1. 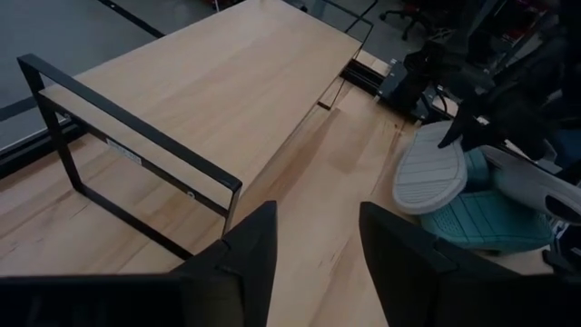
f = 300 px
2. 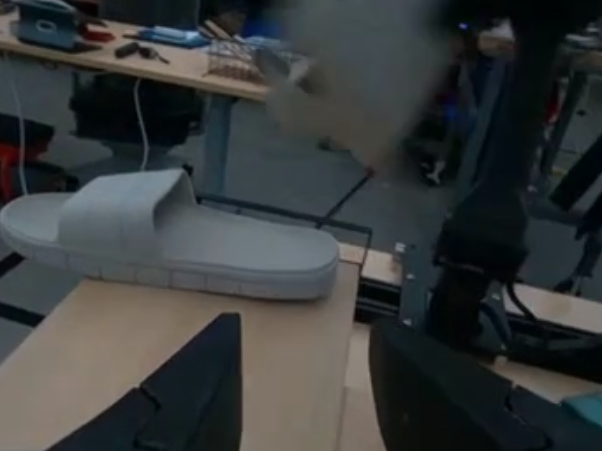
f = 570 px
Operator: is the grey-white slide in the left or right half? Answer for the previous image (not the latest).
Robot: right
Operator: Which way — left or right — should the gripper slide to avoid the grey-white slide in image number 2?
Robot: right
